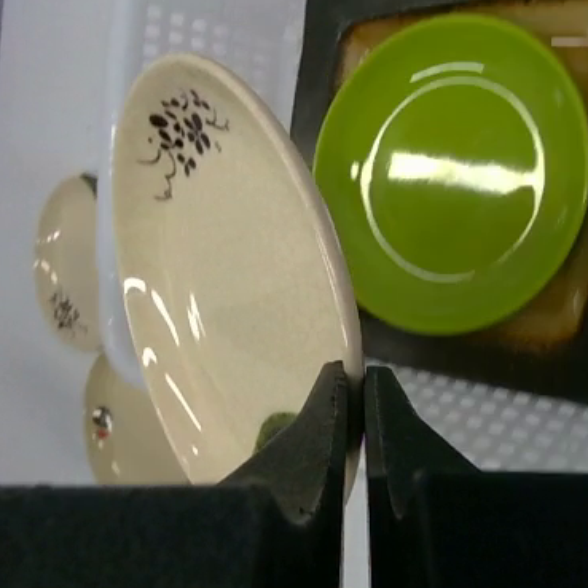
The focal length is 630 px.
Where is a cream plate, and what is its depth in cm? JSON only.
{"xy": [235, 281], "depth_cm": 19.1}
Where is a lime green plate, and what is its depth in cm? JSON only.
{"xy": [454, 148], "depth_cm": 29.5}
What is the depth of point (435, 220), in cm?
30.2
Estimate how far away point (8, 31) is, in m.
0.620
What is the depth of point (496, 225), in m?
0.282
